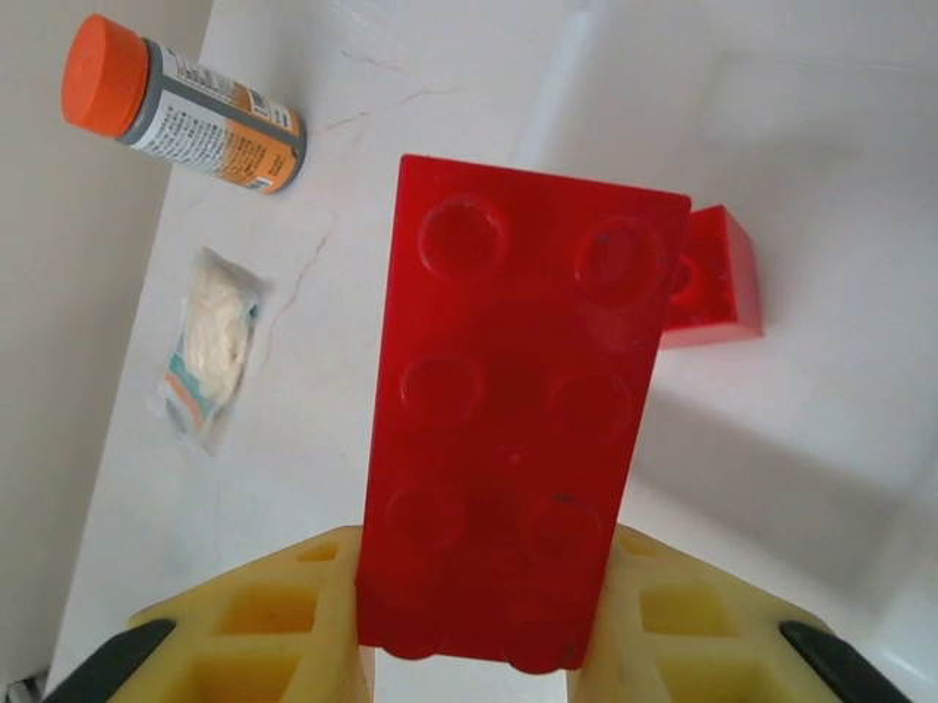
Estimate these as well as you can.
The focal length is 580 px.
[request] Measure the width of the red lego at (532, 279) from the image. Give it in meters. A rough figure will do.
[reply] 0.03
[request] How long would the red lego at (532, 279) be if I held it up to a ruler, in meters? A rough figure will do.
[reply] 0.06
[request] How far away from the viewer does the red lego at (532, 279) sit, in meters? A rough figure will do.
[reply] 0.06
